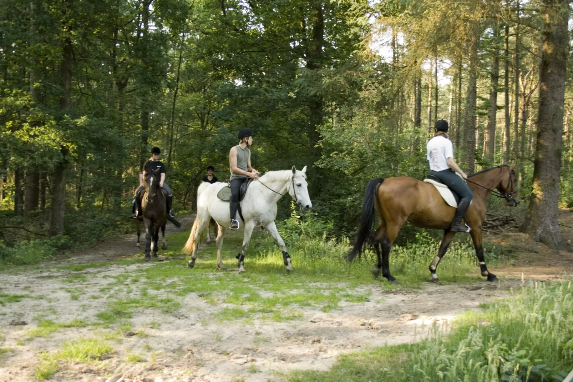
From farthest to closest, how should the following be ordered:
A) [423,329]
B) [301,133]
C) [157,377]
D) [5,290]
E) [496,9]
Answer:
1. [301,133]
2. [496,9]
3. [5,290]
4. [423,329]
5. [157,377]

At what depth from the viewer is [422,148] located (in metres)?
13.1

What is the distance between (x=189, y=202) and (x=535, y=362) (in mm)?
30396

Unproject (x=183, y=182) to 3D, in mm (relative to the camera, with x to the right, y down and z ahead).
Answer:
(-6259, -508, 28328)

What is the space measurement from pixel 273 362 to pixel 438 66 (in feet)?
45.7

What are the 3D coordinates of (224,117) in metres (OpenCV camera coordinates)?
(-2.25, -2.66, 16.86)

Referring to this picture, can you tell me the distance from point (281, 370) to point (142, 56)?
15350 millimetres

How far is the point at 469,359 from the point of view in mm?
3832

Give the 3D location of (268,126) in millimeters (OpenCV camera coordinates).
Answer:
(-671, -2398, 17406)

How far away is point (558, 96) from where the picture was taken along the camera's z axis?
12.2 m

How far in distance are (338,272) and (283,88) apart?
8.93 metres

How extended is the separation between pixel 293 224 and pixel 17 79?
10.3 m

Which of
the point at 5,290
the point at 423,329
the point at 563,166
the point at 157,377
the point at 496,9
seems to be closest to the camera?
the point at 157,377

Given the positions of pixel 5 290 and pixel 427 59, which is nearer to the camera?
pixel 5 290

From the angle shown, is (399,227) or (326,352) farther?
(399,227)

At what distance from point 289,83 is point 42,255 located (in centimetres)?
993

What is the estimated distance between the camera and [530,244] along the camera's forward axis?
12211 mm

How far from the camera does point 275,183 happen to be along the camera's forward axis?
9523 mm

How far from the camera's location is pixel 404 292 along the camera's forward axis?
25.5ft

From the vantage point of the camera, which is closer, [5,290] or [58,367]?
[58,367]

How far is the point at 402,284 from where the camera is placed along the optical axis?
334 inches

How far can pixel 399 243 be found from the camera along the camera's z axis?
1335 cm

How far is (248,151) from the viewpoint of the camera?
9836mm
